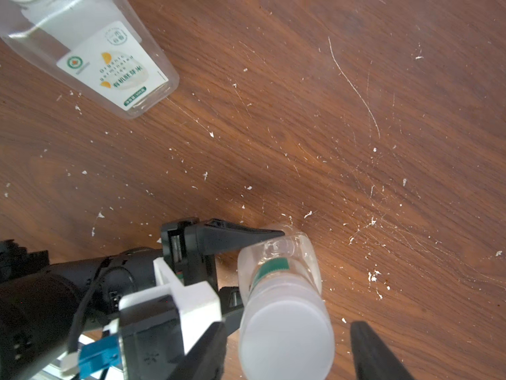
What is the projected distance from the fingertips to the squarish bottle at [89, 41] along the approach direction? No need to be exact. 15 centimetres
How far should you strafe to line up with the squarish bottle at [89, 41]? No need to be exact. 15 centimetres to the left
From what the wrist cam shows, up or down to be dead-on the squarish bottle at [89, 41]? up
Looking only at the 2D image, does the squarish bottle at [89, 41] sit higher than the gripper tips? yes
